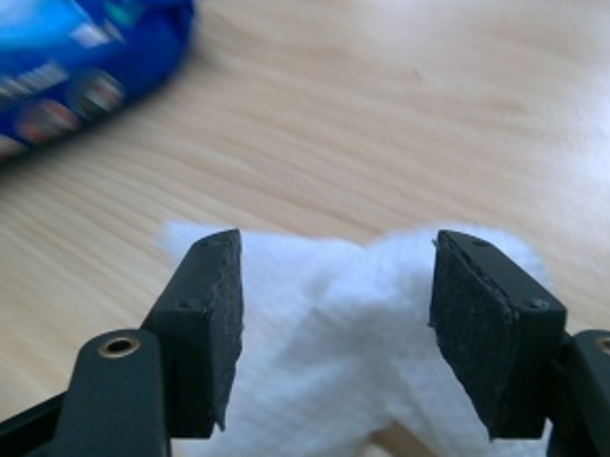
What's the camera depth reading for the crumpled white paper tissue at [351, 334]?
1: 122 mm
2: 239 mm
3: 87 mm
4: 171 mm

1: 122 mm

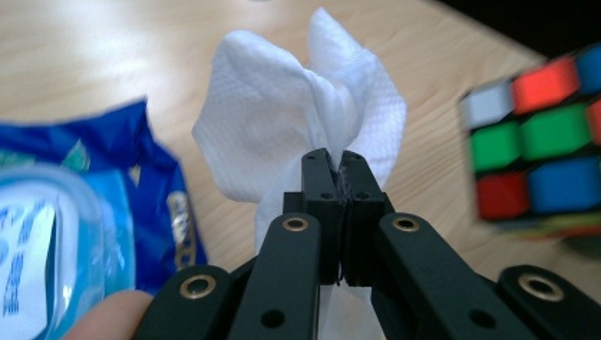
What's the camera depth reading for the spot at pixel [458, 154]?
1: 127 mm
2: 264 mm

2: 264 mm

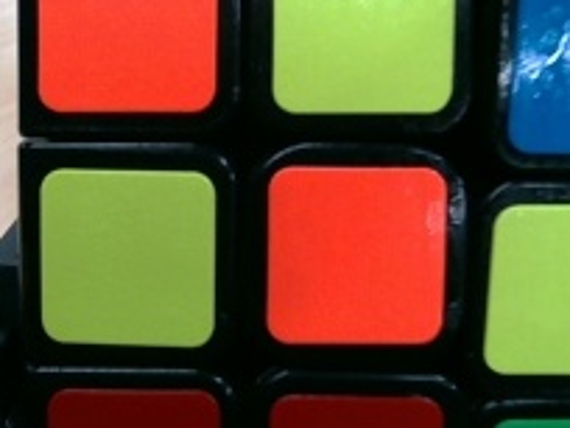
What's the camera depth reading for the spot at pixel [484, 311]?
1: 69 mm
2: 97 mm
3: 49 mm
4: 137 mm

1: 69 mm

